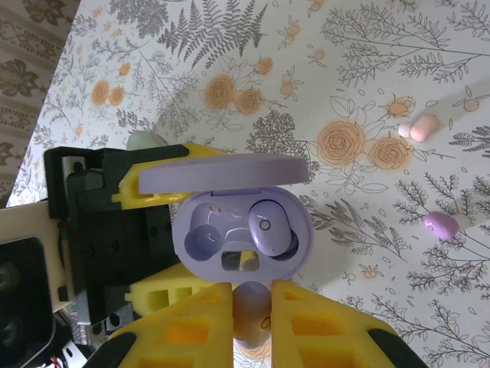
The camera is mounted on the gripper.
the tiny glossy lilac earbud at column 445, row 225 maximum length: 3 centimetres
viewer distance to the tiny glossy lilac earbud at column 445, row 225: 21 centimetres
